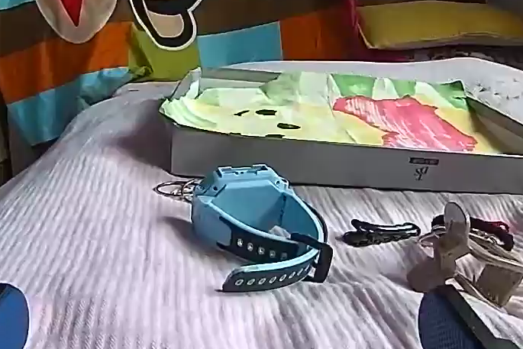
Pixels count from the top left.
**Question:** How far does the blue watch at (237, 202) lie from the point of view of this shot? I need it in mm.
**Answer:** ~251 millimetres

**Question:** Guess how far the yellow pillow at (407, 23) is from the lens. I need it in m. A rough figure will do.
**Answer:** ~1.37 metres

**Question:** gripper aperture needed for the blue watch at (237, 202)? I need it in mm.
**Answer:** ~64 millimetres

